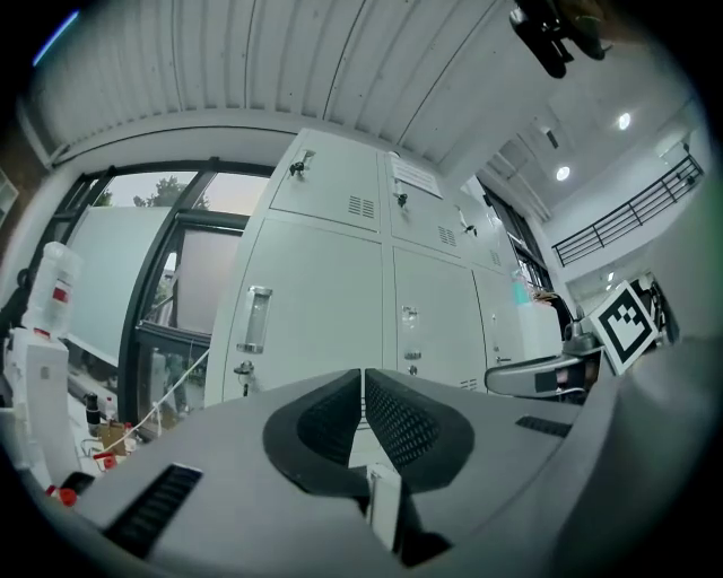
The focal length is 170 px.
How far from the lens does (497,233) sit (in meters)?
0.756

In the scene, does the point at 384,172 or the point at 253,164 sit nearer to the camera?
the point at 384,172

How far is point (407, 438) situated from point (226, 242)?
1.435 meters

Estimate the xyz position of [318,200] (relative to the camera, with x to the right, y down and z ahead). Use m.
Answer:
(-0.108, -0.204, 0.383)

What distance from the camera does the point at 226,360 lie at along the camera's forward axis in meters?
0.214

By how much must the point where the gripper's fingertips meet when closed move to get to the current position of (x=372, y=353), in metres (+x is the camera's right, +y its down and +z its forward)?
(0.010, 0.075, 0.192)

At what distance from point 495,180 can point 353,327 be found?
17.066 ft

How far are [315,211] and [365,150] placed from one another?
403 mm

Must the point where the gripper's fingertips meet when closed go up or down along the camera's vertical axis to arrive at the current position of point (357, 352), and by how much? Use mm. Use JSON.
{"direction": "down", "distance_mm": 69}

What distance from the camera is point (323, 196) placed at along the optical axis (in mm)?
394

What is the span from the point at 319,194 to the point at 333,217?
80mm

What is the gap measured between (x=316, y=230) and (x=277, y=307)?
0.181m

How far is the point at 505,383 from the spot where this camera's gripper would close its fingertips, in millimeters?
151

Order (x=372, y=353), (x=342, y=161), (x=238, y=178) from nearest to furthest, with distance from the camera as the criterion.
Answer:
(x=372, y=353) → (x=342, y=161) → (x=238, y=178)

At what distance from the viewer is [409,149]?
1468 millimetres

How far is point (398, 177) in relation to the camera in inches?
21.48

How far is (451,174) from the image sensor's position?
56.24 inches

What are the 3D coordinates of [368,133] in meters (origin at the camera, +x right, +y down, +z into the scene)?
(0.060, -1.457, 1.336)

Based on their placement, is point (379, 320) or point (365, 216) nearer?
point (379, 320)

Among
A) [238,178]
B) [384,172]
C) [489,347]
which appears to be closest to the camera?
[489,347]

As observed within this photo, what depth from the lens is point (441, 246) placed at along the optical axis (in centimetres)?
48.6

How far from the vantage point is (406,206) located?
496 millimetres

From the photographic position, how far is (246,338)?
0.237m

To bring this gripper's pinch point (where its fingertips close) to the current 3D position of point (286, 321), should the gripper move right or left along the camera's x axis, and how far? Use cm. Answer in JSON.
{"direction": "left", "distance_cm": 13.6}

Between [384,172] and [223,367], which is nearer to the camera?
[223,367]

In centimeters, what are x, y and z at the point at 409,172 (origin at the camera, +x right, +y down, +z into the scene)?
(18.6, -44.8, 59.8)

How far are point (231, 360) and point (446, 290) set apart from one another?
49.0cm
